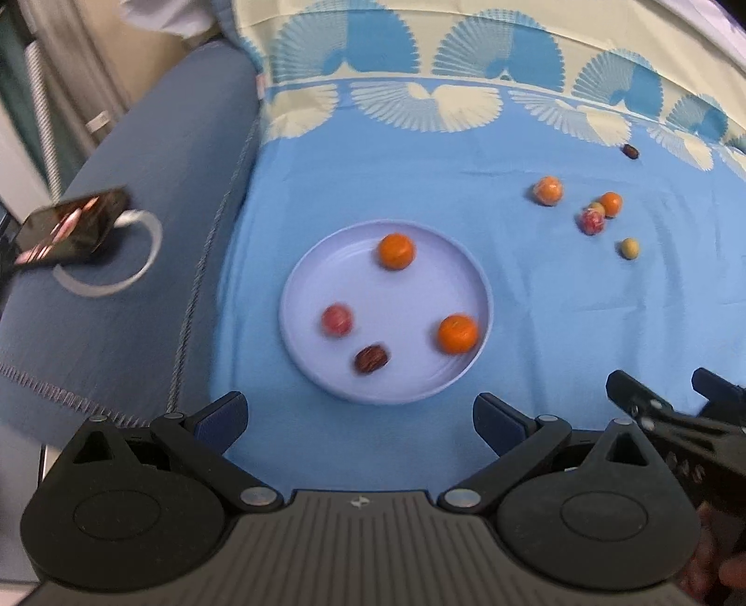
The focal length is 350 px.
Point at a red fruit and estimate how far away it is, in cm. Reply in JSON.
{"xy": [337, 320], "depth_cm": 31.6}
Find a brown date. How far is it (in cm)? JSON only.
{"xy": [372, 358], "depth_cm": 30.0}
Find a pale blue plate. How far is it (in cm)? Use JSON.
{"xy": [327, 280], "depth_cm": 35.8}
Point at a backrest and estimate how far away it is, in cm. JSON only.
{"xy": [466, 56], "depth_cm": 49.1}
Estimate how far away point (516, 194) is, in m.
0.41
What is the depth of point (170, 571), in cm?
3.6
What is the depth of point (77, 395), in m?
0.18
